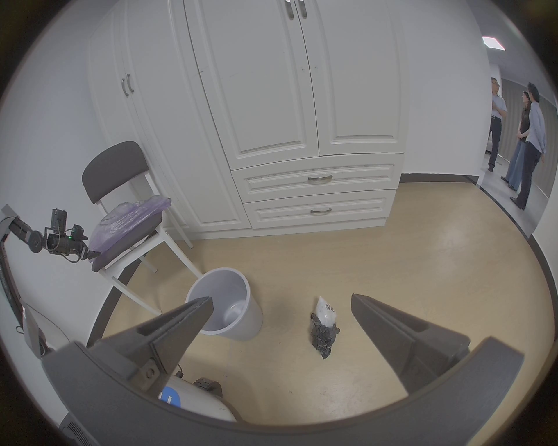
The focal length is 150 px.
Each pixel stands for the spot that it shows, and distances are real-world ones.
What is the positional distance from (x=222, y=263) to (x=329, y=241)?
2.039 ft

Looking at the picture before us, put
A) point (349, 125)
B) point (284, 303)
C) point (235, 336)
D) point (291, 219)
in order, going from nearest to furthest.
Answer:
point (235, 336)
point (349, 125)
point (284, 303)
point (291, 219)

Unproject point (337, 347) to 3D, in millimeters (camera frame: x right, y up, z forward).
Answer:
(208, -442, 421)

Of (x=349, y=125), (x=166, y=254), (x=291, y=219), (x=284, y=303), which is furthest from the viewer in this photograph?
(x=166, y=254)

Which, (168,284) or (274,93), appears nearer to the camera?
(274,93)

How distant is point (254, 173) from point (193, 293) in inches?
21.44

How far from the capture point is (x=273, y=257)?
2.629ft

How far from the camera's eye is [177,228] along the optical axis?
0.857 m

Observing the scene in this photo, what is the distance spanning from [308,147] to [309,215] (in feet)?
1.137

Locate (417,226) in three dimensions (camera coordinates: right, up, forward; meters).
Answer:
(0.868, -0.015, 0.739)

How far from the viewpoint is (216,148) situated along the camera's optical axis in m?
0.587

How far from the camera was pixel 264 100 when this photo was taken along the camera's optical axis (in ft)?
1.493

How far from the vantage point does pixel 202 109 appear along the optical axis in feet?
1.560

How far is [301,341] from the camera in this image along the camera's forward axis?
467 mm

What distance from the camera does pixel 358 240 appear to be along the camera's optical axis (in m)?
0.769

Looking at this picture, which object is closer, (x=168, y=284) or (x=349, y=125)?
(x=349, y=125)

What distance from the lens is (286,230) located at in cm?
89.2

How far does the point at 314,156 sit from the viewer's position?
58.5 cm

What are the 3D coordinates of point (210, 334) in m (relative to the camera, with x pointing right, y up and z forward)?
(-0.184, -0.299, 0.328)

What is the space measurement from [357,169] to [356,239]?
15.12 inches

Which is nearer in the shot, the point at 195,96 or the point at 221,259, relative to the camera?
the point at 195,96

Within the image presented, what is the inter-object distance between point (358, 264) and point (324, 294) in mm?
229

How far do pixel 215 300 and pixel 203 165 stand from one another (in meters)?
0.600
